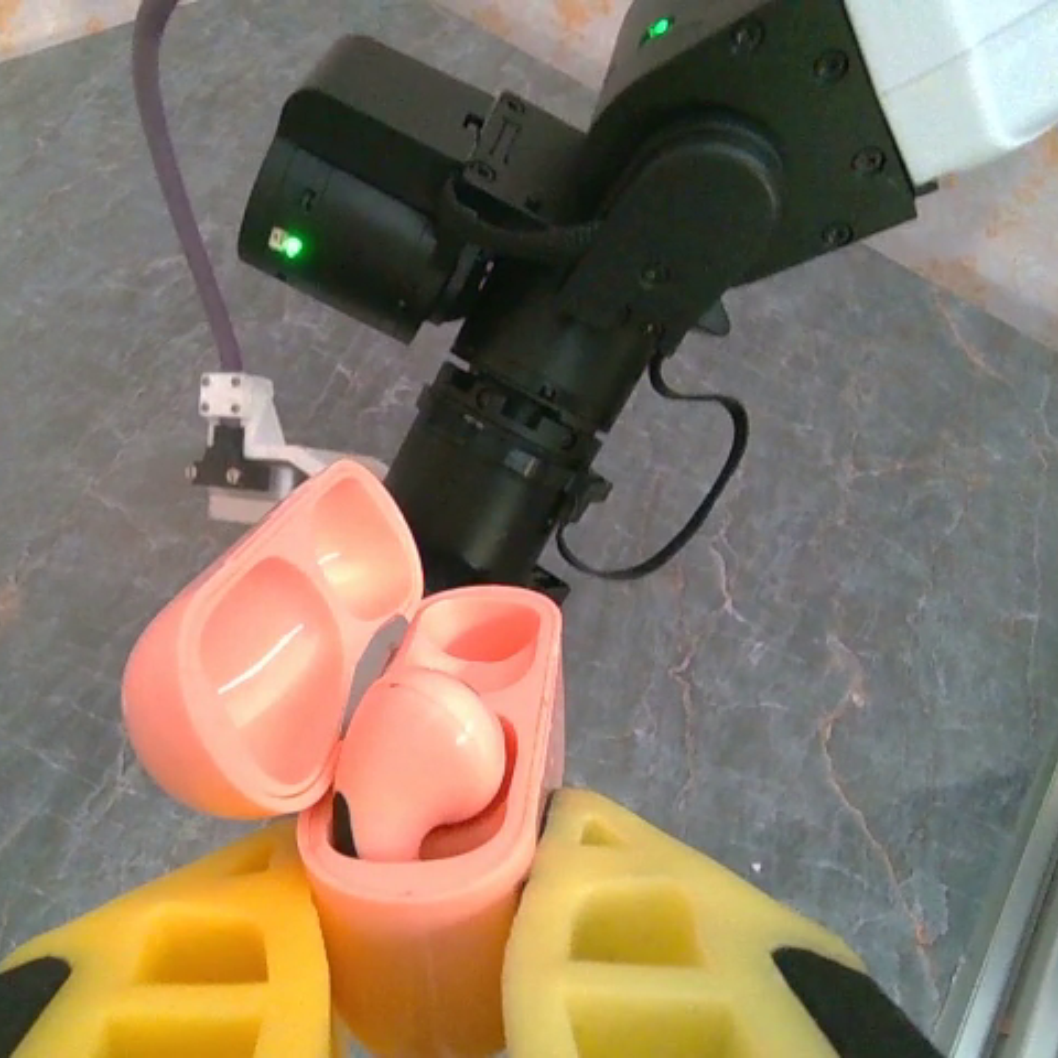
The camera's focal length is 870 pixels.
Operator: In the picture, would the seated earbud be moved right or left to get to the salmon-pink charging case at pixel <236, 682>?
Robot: Left
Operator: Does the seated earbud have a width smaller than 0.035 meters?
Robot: Yes
